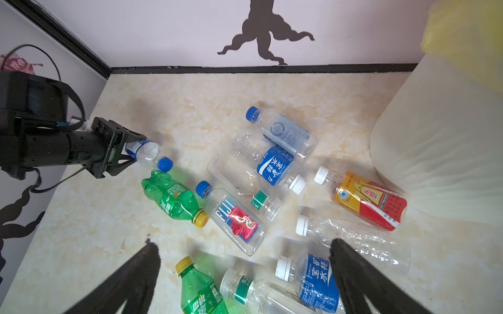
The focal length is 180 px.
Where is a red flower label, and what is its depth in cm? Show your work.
Location: (243, 226)
Opposite edges: (230, 214), (252, 234)
Size in pixels = √((252 - 230)² + (234 - 214)²) = 30 px
Physical size ≈ 5.1 cm
Distance from the camera = focal length · physical size / size in pixels = 180 · 5.1 / 30 = 30.6 cm
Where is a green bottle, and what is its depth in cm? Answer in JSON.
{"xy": [173, 197], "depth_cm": 33.5}
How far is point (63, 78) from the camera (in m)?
0.549
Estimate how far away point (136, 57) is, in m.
0.582
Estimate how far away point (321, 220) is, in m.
0.315
